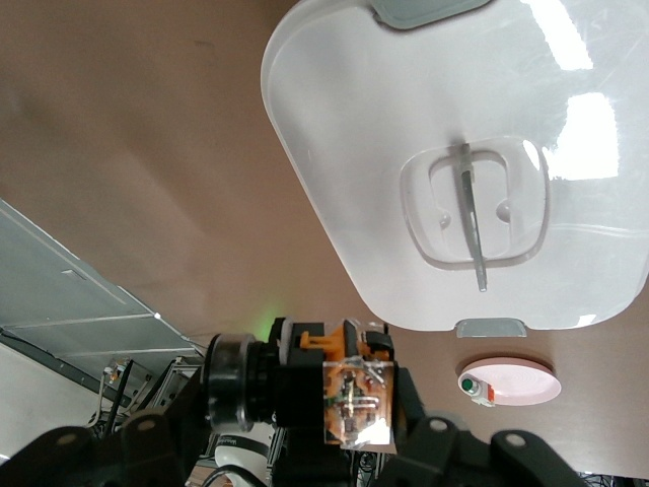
Q1. What depth would a depth sensor at the camera report for the spot at x=316, y=349?
A. 28.6 centimetres
B. 13.4 centimetres
A1. B

Q2. Which is nearer to us in this shot, the spot at x=564, y=197 or the spot at x=51, y=27?
A. the spot at x=564, y=197
B. the spot at x=51, y=27
A2. A

Q3. Let me know the depth of the spot at x=346, y=162.
A. 27.1 centimetres
B. 57.5 centimetres
A3. A

Q4. Find the distance between the spot at x=482, y=371 and the camera.
A. 75.9 centimetres
B. 260.0 centimetres
C. 140.5 centimetres
D. 481.2 centimetres
A4. A

Q5. I'd like the distance from the camera to the spot at x=37, y=158.
A. 102.0 centimetres
B. 31.3 centimetres
C. 17.3 centimetres
D. 56.5 centimetres
A5. D

